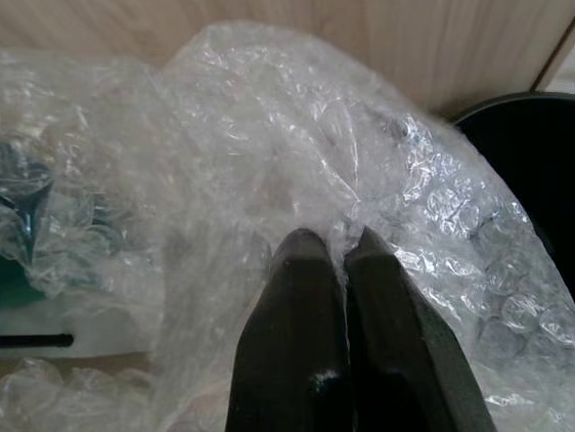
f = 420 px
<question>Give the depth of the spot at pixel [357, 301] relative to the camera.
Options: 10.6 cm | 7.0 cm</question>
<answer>7.0 cm</answer>
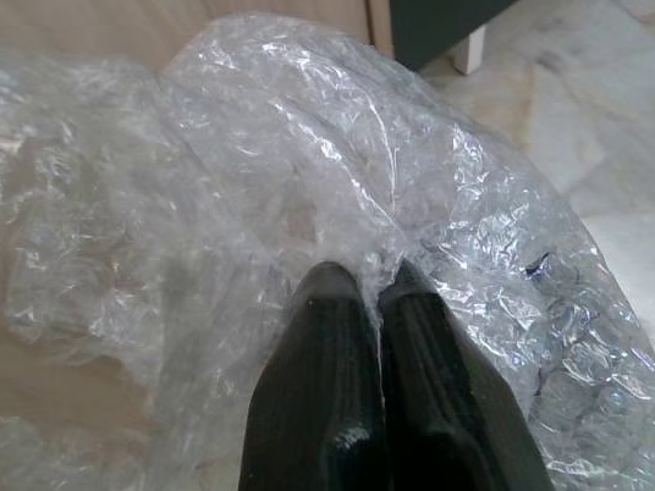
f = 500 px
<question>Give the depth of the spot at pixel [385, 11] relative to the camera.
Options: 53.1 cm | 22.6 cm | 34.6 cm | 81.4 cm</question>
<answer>34.6 cm</answer>
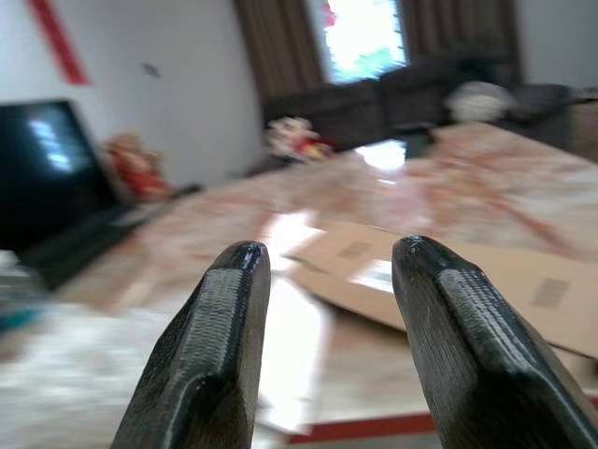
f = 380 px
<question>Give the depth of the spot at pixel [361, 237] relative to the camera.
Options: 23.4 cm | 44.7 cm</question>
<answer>44.7 cm</answer>
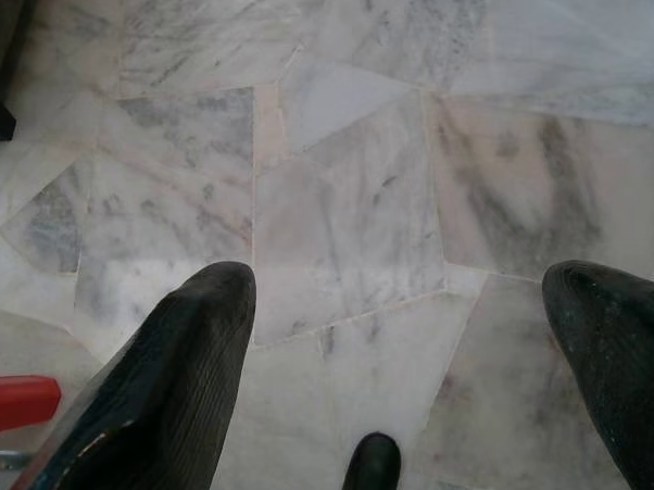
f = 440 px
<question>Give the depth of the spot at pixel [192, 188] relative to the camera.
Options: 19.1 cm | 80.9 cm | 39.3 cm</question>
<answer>80.9 cm</answer>
